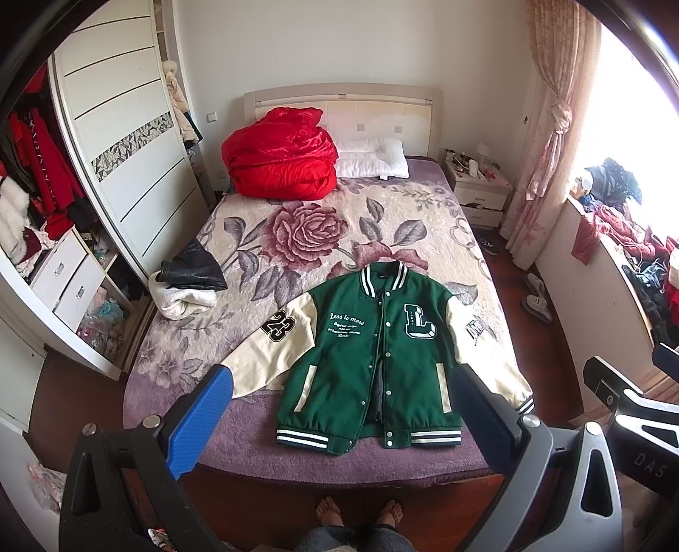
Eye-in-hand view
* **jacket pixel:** (373, 353)
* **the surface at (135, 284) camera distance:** 63.5 inches
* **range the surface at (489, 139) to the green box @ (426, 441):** not found
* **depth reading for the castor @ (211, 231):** castor not visible
